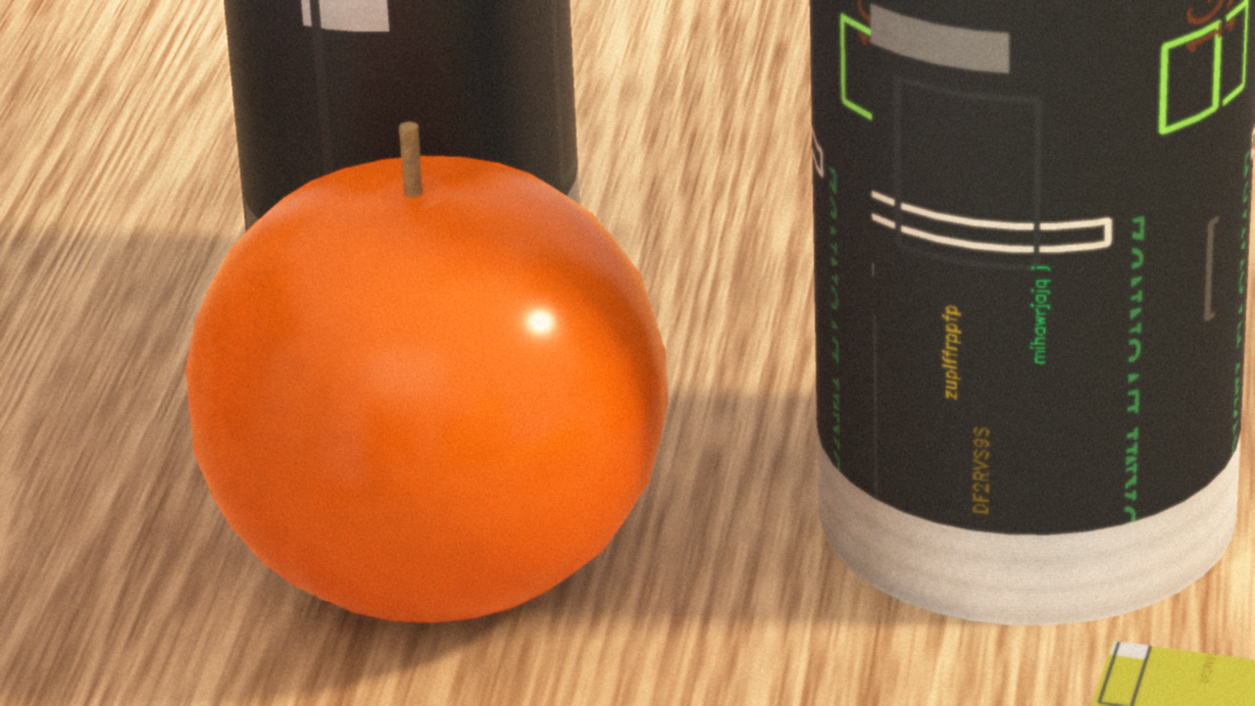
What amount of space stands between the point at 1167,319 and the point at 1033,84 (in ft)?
0.14

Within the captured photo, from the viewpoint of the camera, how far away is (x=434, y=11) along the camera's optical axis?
0.60 metres

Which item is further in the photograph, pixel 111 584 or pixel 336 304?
pixel 111 584

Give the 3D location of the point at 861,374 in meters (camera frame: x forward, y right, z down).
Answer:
(0.572, 0.032, 0.003)

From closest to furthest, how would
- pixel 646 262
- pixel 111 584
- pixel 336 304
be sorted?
pixel 336 304, pixel 111 584, pixel 646 262

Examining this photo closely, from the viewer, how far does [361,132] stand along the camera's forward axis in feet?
2.00

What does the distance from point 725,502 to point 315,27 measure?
9.1cm

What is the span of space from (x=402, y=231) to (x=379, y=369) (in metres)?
0.02

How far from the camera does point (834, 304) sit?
57.3 centimetres

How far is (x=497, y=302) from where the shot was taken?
1.809 feet

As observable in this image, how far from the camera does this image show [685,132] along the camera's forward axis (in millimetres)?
707

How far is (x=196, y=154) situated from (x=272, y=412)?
0.16m

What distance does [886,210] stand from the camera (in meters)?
0.56

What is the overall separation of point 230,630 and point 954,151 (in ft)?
0.41

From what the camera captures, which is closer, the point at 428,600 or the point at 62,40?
the point at 428,600

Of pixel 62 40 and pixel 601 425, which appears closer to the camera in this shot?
pixel 601 425

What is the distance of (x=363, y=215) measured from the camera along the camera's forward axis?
561mm

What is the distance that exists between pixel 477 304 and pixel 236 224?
143 mm

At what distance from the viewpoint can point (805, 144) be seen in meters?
0.70

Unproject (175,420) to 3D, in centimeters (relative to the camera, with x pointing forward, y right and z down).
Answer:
(63.4, -6.8, 1.0)

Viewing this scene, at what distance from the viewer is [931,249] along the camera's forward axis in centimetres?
55.3

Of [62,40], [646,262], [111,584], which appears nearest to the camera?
[111,584]

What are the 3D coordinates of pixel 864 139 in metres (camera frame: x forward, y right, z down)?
(0.553, 0.031, -0.028)
